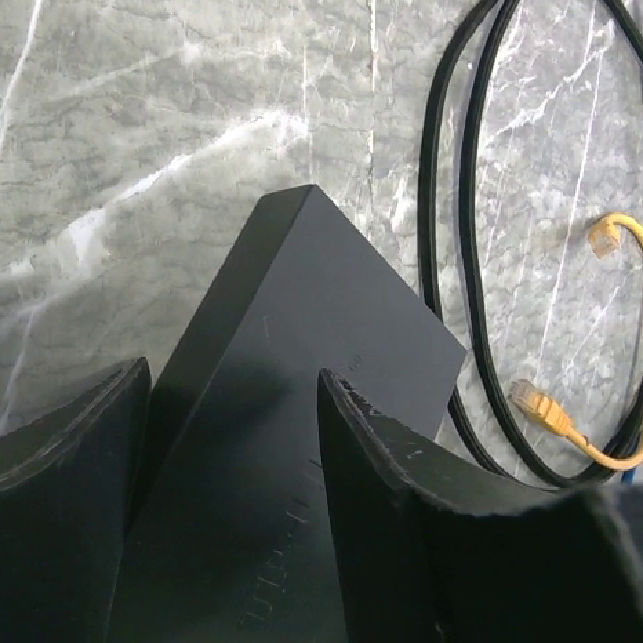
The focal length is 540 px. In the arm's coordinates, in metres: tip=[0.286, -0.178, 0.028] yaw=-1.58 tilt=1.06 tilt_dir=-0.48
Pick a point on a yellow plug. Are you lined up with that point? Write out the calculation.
Yellow plug: pixel (541, 409)
Where the gripper would land if it went straight down: (231, 379)
Gap right in the picture ~ 0.202 m
Gap up in the picture ~ -0.029 m
Picture right, in the arm's axes = (cos(yaw), sin(yaw)) = (cos(-1.58), sin(-1.58)) = (-0.009, -1.000)
Picture up, in the arm's axes = (-sin(yaw), cos(yaw)) = (1.000, -0.009)
Move = gap right * picture right + gap up * picture up = 0.202 * (-0.009, -1.000) + (-0.029) * (1.000, -0.009) = (-0.031, -0.202) m
New position = tip + move = (0.286, -0.178) + (-0.031, -0.202) = (0.255, -0.380) m
Distance to move = sqrt((-0.031)**2 + (-0.202)**2) = 0.204 m
Lined up (within 0.02 m)? 0.204 >= 0.02, so no
